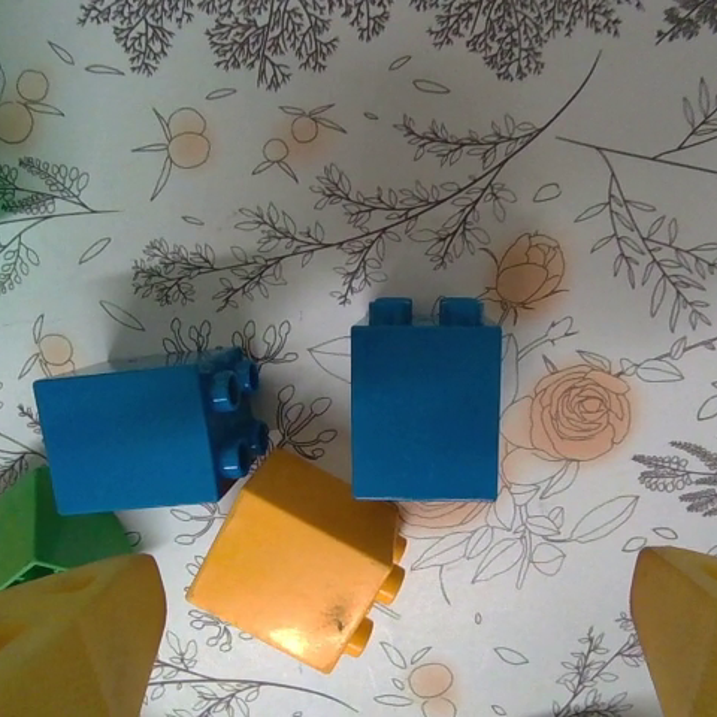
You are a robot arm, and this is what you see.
[request] What is the current distance between the fingertips and the orange-yellow block at (305, 575) (cm)?
[reply] 4.5
